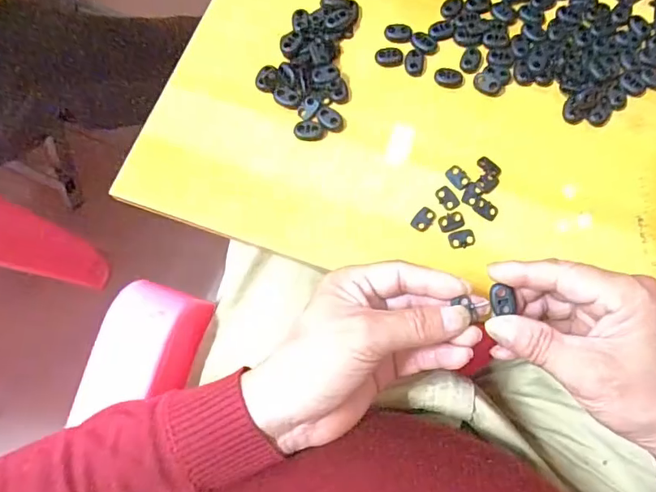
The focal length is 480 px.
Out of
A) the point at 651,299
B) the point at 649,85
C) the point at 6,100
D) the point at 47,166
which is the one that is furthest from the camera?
the point at 47,166

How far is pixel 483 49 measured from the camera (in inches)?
14.42

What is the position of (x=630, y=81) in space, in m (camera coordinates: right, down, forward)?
(0.232, -0.126, 0.346)

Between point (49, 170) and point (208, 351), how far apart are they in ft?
2.00

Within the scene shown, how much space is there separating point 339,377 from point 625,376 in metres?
0.15

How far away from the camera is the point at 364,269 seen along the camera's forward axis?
296 millimetres

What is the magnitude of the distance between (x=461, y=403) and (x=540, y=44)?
282 millimetres

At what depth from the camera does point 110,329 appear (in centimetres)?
33.7

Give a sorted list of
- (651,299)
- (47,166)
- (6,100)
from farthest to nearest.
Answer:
(47,166), (6,100), (651,299)

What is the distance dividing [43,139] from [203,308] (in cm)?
58.2

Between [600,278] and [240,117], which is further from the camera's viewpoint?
[240,117]

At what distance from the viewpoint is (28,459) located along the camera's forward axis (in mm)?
276

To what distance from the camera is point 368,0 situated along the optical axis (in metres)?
0.38

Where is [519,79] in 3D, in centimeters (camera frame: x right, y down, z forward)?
(14.9, -12.9, 36.0)

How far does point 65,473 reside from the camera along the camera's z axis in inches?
10.60

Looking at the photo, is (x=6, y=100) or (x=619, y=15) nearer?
(x=619, y=15)

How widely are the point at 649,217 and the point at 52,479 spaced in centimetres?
40.5

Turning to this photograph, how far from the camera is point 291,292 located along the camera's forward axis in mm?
368

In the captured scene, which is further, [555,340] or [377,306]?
[377,306]

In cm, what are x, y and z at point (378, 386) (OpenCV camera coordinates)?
(3.3, 9.1, 30.8)

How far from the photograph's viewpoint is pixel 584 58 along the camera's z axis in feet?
1.16

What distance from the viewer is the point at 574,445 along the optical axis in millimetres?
341
